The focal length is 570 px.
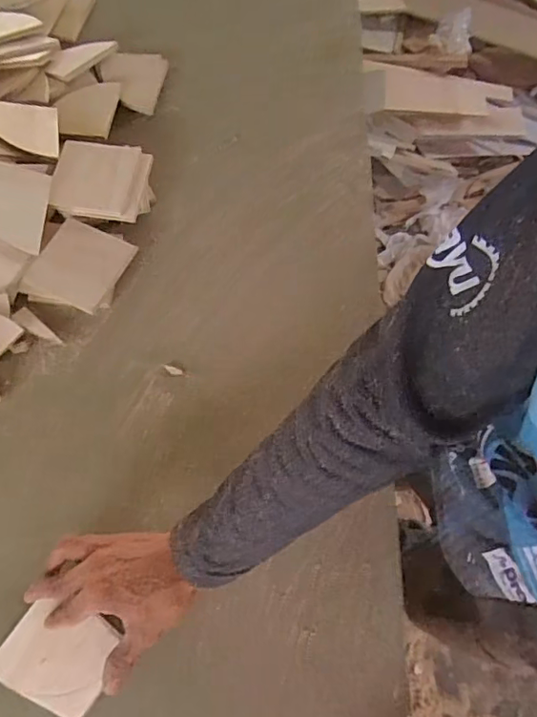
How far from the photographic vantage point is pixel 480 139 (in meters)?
1.512

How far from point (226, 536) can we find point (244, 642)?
0.148 metres

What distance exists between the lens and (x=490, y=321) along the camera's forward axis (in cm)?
31.3

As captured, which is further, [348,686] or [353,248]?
[353,248]

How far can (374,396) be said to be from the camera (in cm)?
38.1

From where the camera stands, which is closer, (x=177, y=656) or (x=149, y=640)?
(x=149, y=640)

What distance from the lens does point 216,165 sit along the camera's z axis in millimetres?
760

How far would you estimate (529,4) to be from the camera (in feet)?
4.874

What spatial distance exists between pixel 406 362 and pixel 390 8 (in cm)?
133.4

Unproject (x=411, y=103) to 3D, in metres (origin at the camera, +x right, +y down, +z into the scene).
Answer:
(0.341, -0.608, 1.337)

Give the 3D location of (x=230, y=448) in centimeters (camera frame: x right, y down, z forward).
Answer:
(-4.2, 9.7, 62.0)

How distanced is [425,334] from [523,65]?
4.912 feet

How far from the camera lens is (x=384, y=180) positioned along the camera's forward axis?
157.3 centimetres

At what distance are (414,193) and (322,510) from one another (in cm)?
135.7

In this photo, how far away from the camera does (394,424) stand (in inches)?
15.22

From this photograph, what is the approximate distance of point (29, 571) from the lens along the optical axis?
1.860 ft

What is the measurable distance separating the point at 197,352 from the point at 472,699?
1.020 meters

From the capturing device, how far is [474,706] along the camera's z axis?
119.9 centimetres

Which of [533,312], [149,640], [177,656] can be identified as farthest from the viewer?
[177,656]

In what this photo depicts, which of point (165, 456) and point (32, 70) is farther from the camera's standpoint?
point (32, 70)

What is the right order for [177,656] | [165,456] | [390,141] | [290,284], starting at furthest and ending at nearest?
[390,141] > [290,284] > [165,456] > [177,656]

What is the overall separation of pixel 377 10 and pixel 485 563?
1.326 m

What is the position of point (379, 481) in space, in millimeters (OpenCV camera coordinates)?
(83, 92, 432)
